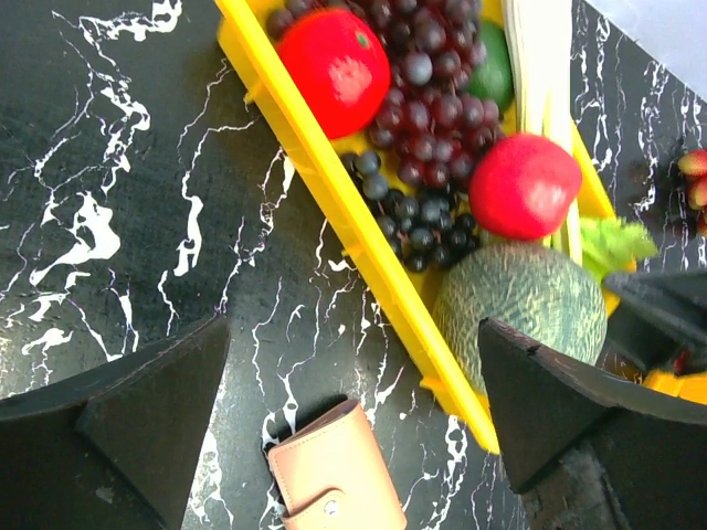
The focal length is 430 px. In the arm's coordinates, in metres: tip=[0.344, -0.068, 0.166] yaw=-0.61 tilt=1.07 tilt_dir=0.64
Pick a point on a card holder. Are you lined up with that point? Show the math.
Card holder: pixel (333, 479)
Where the gripper would land if lowered straight down: (230, 321)
Gap right in the picture ≈ 0.069 m
Gap up in the picture ≈ -0.106 m
Picture right, in the arm's axes = (cos(yaw), sin(yaw)) = (cos(-0.61), sin(-0.61)) = (0.820, -0.573)
Picture up, in the arm's axes = (-sin(yaw), cos(yaw)) = (0.573, 0.820)
Move = gap right × picture right + gap up × picture up = 0.069 × (0.820, -0.573) + (-0.106) × (0.573, 0.820) = (-0.004, -0.126) m
New position = tip + move = (0.344, -0.068) + (-0.004, -0.126) = (0.340, -0.194) m
Length of the move = √((-0.004)² + (-0.126)²) = 0.126 m
Lined up (within 0.02 m)? 0.126 ≥ 0.02, so no
